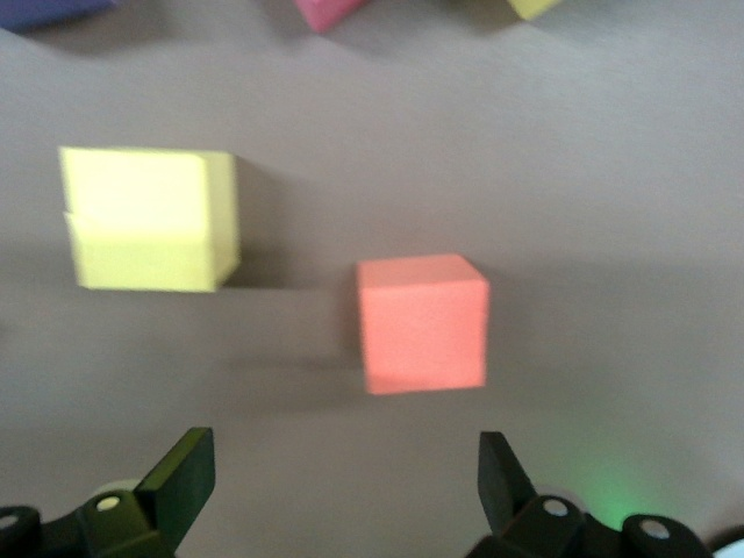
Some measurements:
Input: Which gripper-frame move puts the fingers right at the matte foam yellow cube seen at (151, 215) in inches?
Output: 3.5in left; 3.5in up; 1.8in forward
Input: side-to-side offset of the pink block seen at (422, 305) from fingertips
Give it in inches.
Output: 1.3in right
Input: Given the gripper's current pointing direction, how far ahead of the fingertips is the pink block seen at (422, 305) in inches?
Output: about 2.6in
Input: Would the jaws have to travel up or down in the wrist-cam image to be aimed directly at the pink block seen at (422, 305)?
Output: up
